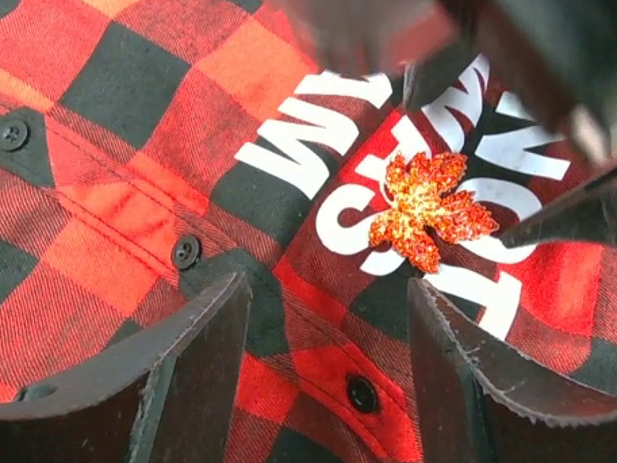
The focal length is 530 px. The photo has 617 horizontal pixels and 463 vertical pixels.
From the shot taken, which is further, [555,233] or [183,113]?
[183,113]

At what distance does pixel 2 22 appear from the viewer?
0.724ft

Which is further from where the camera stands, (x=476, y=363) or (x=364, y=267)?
(x=364, y=267)

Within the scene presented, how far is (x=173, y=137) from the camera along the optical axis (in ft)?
0.686

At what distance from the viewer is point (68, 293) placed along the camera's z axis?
0.646 feet

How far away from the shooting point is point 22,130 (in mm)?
207

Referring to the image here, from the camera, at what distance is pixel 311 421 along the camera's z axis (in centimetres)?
18.1

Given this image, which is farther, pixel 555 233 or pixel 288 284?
pixel 288 284

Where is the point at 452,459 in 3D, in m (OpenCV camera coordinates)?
(0.024, 0.037, 0.086)

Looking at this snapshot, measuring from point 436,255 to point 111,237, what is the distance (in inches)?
4.73

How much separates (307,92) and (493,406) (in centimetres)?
17.2

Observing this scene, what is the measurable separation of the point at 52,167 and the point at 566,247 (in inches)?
7.75

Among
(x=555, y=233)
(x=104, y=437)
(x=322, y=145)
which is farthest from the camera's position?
(x=322, y=145)

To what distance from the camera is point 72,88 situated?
21.6 centimetres

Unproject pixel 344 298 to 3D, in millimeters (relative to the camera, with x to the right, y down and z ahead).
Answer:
(13, 24, 194)

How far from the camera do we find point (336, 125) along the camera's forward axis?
0.208 metres

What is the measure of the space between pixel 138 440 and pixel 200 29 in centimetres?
18.7

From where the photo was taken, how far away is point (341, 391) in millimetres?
187

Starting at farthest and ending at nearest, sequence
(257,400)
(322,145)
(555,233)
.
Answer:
(322,145) → (257,400) → (555,233)

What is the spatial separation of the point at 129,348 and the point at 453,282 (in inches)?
5.11

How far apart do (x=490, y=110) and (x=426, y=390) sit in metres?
0.143

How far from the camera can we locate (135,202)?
7.96 inches

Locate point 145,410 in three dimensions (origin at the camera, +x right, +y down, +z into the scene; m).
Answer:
(-0.022, 0.025, 0.077)
